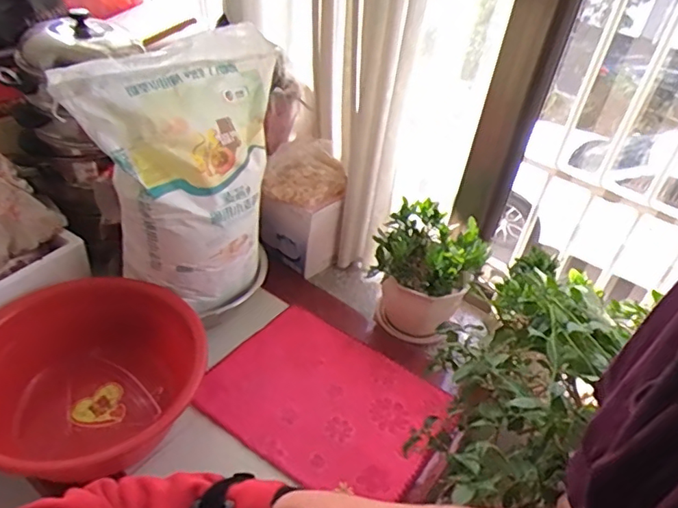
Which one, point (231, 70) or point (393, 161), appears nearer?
point (231, 70)

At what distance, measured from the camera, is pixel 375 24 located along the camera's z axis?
3.752 ft

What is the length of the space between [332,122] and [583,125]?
610mm

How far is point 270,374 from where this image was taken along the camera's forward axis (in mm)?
1174

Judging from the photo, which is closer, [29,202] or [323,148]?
[29,202]

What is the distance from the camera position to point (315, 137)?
4.690 feet

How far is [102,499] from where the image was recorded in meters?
0.39

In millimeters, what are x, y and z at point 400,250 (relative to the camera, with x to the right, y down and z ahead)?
(141, -7, 1231)

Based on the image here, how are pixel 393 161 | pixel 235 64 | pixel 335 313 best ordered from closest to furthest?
pixel 235 64 → pixel 393 161 → pixel 335 313

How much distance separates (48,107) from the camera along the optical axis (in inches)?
43.38

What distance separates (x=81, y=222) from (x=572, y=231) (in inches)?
48.02

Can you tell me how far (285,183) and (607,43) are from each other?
76.9cm

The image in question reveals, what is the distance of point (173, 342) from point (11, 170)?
520 millimetres

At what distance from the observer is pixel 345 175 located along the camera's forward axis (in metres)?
1.40

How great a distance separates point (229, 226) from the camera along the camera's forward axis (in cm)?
109.3

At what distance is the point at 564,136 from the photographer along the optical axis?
4.175 ft

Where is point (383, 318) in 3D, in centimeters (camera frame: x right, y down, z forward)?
(11.5, 16.4, 137.9)

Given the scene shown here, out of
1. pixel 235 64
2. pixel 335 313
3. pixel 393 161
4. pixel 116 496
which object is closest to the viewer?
pixel 116 496

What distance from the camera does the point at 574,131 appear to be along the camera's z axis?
125.4 cm

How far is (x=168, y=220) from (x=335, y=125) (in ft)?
1.87

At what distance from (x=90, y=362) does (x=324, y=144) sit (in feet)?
2.46

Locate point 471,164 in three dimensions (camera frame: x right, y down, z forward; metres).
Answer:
(0.315, -0.212, 1.281)

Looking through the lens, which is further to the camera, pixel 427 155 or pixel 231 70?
pixel 427 155
